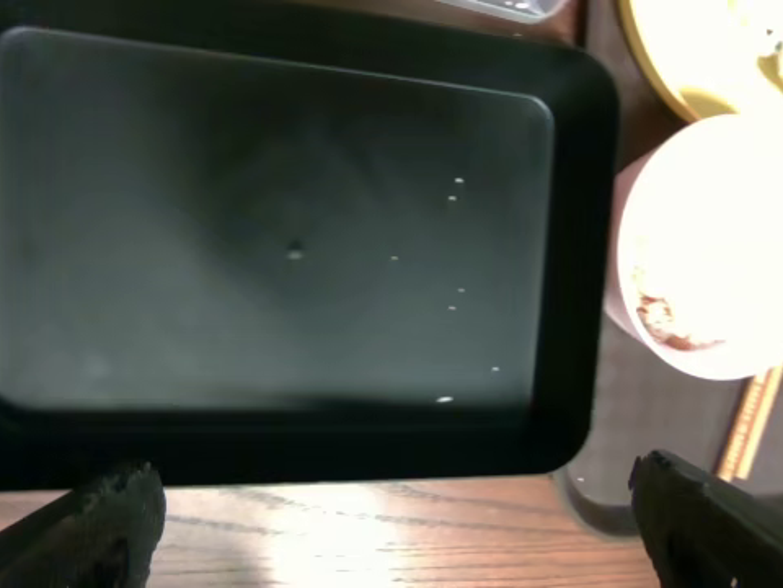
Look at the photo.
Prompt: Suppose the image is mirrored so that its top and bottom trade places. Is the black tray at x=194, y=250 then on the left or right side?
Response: Left.

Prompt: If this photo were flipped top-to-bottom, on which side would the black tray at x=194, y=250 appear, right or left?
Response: Left.

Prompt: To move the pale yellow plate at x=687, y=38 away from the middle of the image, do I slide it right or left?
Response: Right.

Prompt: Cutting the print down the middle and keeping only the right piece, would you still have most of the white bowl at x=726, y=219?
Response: Yes.

